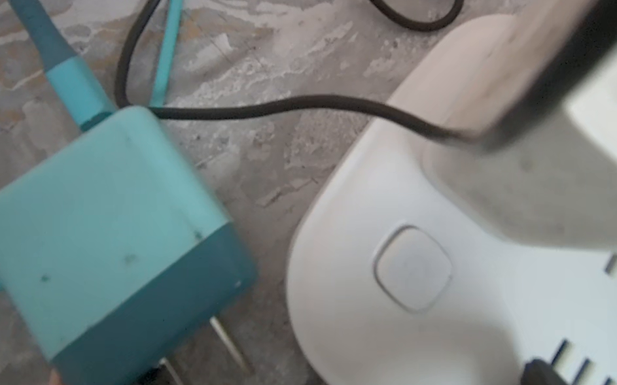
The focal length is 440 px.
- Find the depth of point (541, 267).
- roughly 10.0cm
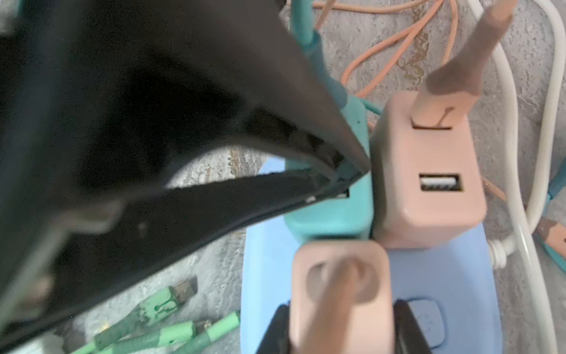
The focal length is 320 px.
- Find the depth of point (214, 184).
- roughly 7.3cm
